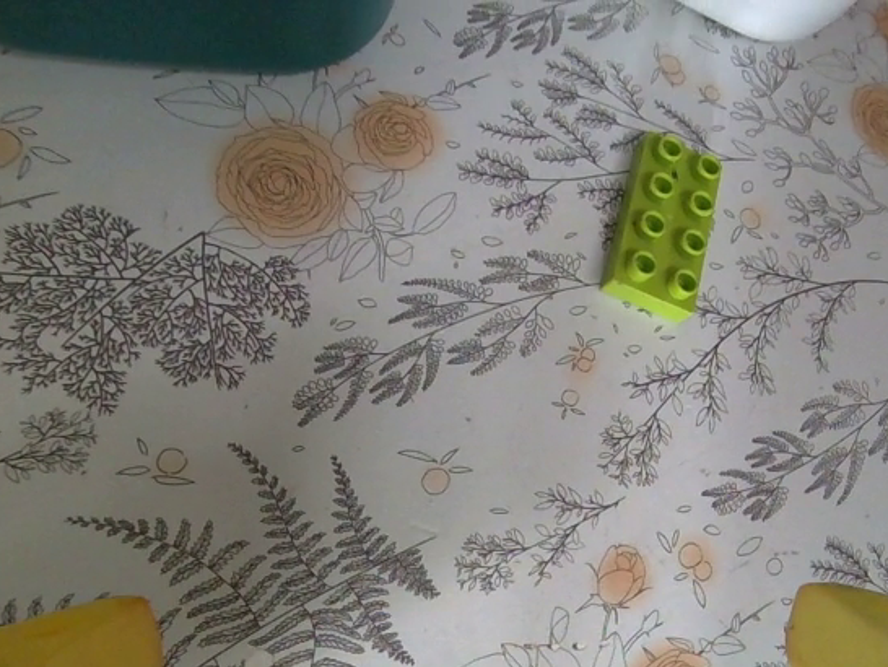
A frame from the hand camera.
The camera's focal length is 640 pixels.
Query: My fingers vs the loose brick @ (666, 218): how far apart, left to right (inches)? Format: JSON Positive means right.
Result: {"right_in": 2.7}
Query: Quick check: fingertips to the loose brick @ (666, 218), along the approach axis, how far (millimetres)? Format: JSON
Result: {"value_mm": 153}
